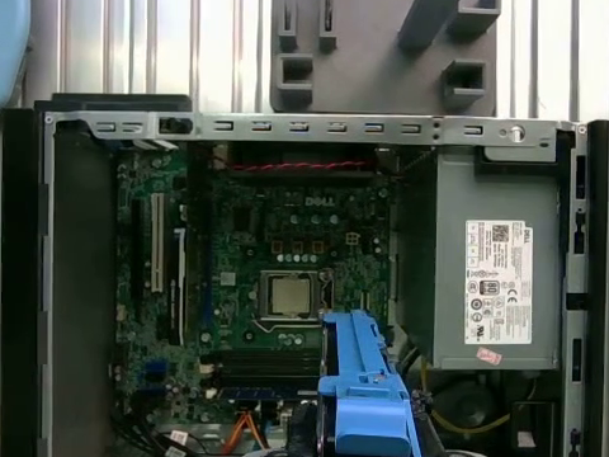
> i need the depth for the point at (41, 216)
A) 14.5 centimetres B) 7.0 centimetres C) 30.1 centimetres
C
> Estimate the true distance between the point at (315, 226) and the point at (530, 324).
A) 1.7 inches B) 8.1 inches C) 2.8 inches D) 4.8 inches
B
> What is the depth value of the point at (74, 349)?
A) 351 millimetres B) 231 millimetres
A
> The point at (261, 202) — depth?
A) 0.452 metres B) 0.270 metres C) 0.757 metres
A
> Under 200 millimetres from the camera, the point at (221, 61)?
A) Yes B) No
B
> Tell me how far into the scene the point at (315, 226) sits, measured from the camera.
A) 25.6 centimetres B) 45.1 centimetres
B
